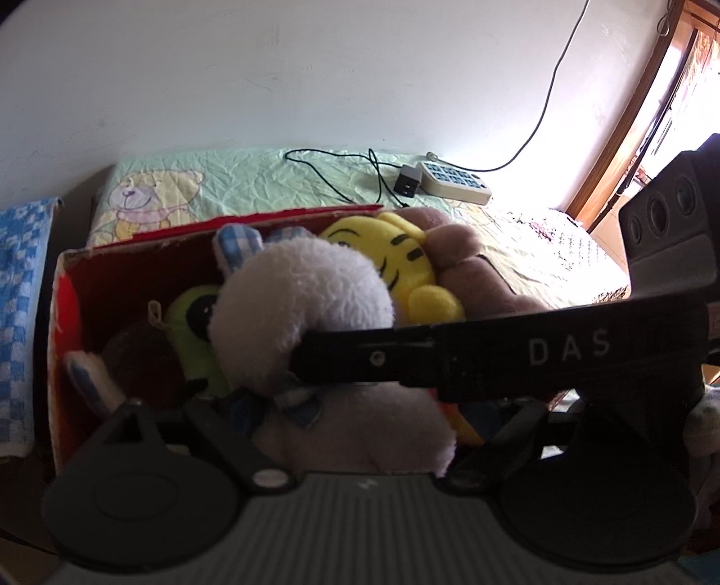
estimated 3D distance, the spot at column 644, row 241 to the spot at column 212, row 114: 61.6 cm
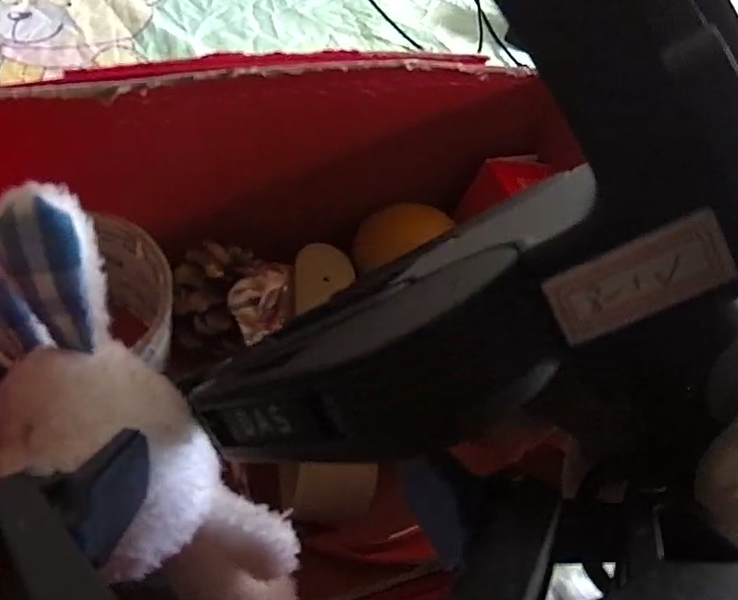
estimated 3D distance, the spot at column 306, row 196 to the spot at column 430, row 421: 21.2 cm
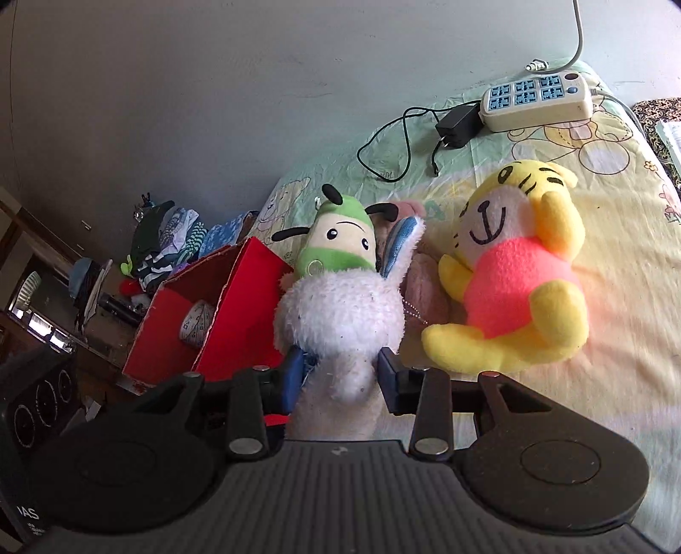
estimated 3D distance, the spot at column 339, row 334 to the spot at column 594, row 186: 30.4 cm
